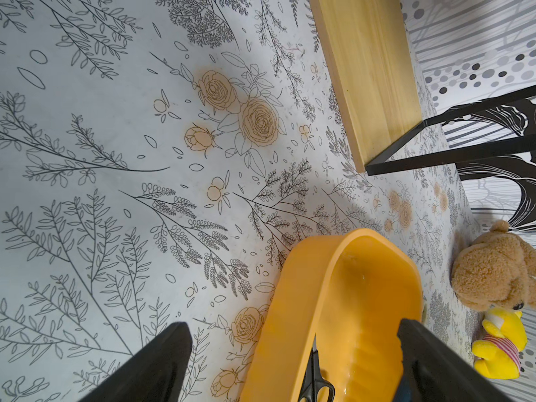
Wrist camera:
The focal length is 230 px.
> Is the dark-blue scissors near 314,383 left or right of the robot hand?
For the dark-blue scissors near 314,383, it's right.
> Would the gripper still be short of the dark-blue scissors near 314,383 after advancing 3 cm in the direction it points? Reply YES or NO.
YES
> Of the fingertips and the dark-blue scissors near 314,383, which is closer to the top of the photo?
The fingertips are nearer the top of the photo than the dark-blue scissors near 314,383.
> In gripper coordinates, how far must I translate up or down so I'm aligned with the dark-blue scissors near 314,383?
The up/down offset of the dark-blue scissors near 314,383 from the tool axis, in the end effector's frame, is 14.9 cm down.
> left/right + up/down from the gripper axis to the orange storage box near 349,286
Move the gripper 7.0 cm right and 11.3 cm down.
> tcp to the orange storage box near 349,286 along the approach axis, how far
13.1 cm in the pointing direction.
